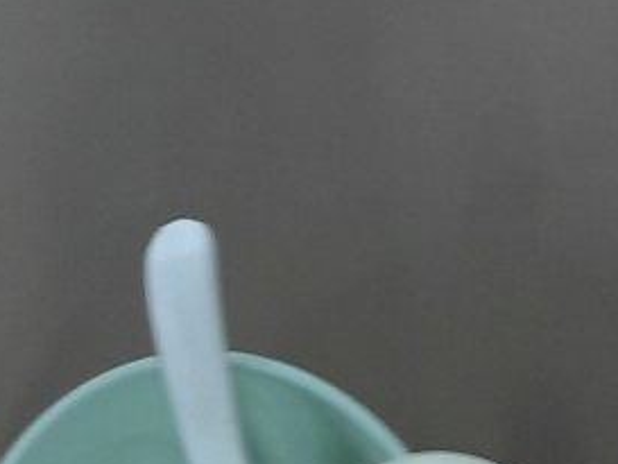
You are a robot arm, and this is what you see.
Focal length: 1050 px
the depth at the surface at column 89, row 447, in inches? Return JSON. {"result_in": 11.0}
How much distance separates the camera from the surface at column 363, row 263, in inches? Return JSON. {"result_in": 12.1}
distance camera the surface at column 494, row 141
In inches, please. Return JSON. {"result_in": 11.8}
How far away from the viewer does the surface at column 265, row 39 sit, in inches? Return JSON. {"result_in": 12.9}
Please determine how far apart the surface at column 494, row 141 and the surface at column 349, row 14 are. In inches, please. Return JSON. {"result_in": 2.4}
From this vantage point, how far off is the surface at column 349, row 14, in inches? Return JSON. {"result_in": 12.6}
